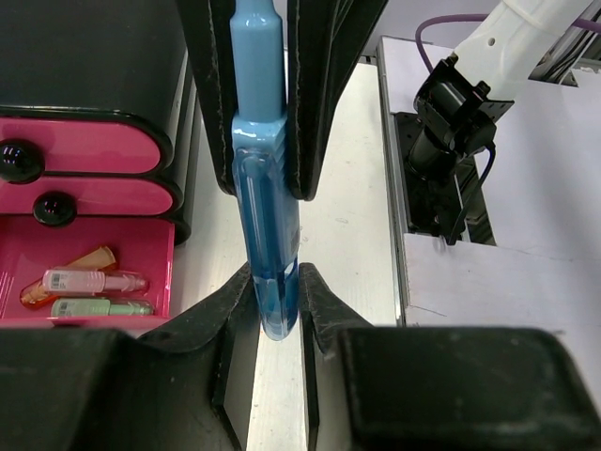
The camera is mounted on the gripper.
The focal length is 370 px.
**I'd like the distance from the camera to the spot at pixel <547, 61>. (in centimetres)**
62.4 centimetres

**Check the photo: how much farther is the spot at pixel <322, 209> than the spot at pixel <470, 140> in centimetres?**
6.1 centimetres

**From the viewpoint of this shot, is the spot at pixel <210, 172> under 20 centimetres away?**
no

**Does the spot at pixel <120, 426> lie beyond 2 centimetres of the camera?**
yes

